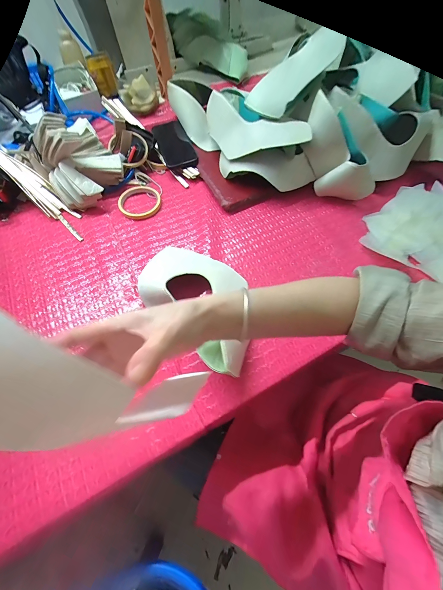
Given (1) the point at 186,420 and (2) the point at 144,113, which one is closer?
(1) the point at 186,420

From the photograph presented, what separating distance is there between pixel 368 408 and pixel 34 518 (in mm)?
505

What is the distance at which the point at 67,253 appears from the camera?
0.489m

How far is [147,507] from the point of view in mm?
866

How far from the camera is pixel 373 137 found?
0.505 meters

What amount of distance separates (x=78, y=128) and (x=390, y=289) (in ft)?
2.438

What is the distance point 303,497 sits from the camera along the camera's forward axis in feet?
1.240

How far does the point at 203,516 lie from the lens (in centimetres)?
40.3

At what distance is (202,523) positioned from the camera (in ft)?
1.326

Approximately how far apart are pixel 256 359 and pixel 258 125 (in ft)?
1.494

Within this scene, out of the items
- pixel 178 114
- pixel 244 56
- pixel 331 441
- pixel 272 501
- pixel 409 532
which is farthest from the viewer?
pixel 244 56

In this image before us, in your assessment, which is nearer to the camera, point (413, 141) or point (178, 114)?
point (413, 141)

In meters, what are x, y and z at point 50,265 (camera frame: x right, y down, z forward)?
(-0.327, -0.057, 0.477)

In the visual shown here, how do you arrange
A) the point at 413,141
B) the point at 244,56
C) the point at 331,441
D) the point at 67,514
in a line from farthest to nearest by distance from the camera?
the point at 244,56
the point at 413,141
the point at 331,441
the point at 67,514

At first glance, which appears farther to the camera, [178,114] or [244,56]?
[244,56]

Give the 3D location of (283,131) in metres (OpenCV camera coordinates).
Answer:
(0.123, -0.321, 0.491)

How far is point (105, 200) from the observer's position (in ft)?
1.848

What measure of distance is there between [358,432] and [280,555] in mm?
212

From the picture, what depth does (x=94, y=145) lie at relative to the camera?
1.790 ft

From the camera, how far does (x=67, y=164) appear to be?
504 millimetres

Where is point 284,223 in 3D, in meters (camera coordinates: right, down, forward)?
(0.131, -0.151, 0.524)

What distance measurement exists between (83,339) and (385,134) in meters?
0.634

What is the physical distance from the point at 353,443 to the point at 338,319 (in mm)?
279
